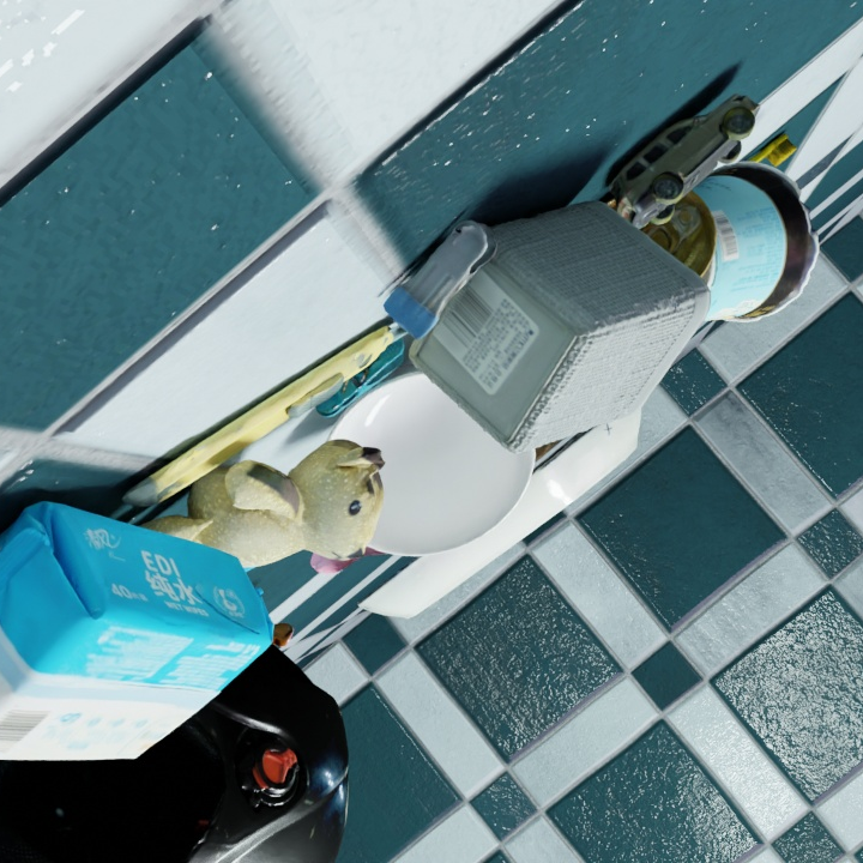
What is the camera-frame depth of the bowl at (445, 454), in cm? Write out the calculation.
Edges: (340, 417), (493, 526)
Real span across the view: about 10.6 cm
Span in the image = sqrt((493 - 340)^2 + (526 - 417)^2) = 188 px
Focal length: about 1100 px
Depth = focal length * real span / span in the image = 1100 * 10.6 / 188 = 62.0 cm
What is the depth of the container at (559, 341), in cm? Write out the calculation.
Edges: (638, 228), (485, 430)
Real span across the view: about 12.4 cm
Span in the image = sqrt((638 - 485)^2 + (430 - 228)^2) = 253 px
Depth = focal length * real span / span in the image = 1100 * 12.4 / 253 = 53.9 cm
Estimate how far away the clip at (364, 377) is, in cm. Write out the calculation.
Edges: (321, 416), (407, 345)
Real span across the view: about 5.6 cm
Span in the image = sqrt((407 - 321)^2 + (416 - 345)^2) = 112 px
Depth = focal length * real span / span in the image = 1100 * 5.6 / 112 = 55.0 cm
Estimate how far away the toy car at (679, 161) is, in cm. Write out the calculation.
Edges: (612, 208), (755, 102)
Real span across the view: about 9.5 cm
Span in the image = sqrt((755 - 612)^2 + (208 - 102)^2) = 178 px
Depth = focal length * real span / span in the image = 1100 * 9.5 / 178 = 58.7 cm
